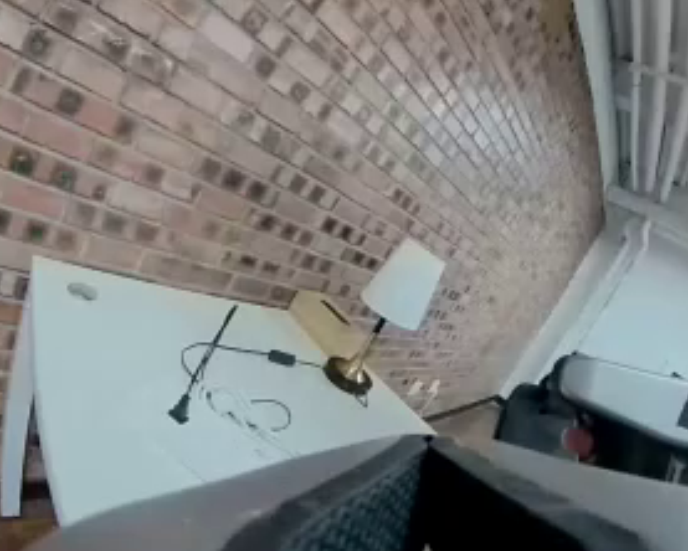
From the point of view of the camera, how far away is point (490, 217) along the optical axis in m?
1.65

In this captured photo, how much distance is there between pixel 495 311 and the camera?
235.5cm

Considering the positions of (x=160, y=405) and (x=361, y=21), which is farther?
(x=361, y=21)

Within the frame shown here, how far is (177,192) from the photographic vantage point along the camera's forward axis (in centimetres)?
77.1

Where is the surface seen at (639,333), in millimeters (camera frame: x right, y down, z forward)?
(2805, 607, 2886)

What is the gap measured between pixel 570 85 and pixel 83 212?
6.516 ft

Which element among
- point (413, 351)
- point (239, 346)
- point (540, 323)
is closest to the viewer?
point (239, 346)

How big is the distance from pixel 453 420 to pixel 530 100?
2.63 m

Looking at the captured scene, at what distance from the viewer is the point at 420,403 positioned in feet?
7.69

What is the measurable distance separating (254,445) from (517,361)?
3.66 meters

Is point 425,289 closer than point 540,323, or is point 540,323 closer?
point 425,289

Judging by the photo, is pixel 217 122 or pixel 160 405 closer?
pixel 160 405

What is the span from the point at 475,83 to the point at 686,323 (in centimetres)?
337.0

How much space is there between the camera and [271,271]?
1039 mm

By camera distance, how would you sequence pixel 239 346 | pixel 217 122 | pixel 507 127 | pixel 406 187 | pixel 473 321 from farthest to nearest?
pixel 473 321, pixel 507 127, pixel 406 187, pixel 239 346, pixel 217 122

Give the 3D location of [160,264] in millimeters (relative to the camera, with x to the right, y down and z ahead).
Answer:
(-413, -22, 830)

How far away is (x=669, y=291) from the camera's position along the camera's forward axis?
276.7 cm

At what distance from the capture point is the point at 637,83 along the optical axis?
148.3 cm

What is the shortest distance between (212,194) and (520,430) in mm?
841

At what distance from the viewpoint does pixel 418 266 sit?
83.3cm

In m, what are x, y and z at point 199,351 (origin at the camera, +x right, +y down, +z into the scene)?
(-0.277, 0.144, 0.714)

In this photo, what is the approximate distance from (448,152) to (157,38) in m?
0.94

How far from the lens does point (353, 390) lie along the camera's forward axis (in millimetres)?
875
